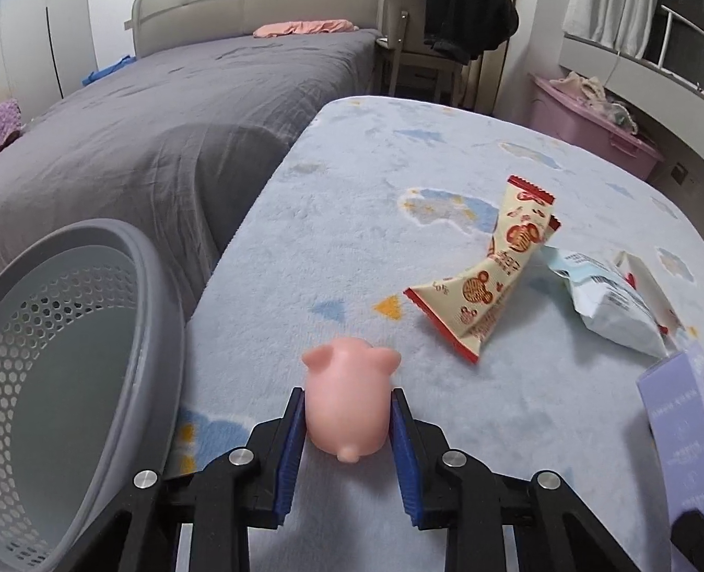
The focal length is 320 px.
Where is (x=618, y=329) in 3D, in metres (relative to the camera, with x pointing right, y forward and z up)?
(0.157, 0.139, -0.021)

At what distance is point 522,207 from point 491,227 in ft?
0.165

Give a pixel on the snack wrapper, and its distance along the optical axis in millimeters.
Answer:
(494, 276), 145 millimeters

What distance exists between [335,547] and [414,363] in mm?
88

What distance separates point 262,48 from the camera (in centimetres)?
82.3

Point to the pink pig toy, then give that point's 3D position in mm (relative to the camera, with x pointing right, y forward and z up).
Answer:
[348,400], at (-1, 101, -38)

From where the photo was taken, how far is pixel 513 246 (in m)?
0.148

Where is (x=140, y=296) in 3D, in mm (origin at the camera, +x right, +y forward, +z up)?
(-101, 129, -3)

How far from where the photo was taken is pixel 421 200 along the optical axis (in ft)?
0.761

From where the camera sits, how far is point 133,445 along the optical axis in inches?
3.48

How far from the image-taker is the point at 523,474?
10.7 centimetres

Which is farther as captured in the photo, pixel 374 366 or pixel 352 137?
pixel 352 137

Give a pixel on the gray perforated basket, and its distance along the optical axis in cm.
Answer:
(154, 333), 12.0 cm

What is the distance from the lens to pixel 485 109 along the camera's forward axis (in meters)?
1.690

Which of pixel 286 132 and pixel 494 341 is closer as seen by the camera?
pixel 494 341

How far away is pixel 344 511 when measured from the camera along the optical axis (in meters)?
0.099

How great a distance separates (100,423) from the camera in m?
0.247

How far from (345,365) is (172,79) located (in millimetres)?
747

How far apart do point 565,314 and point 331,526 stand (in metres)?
0.176
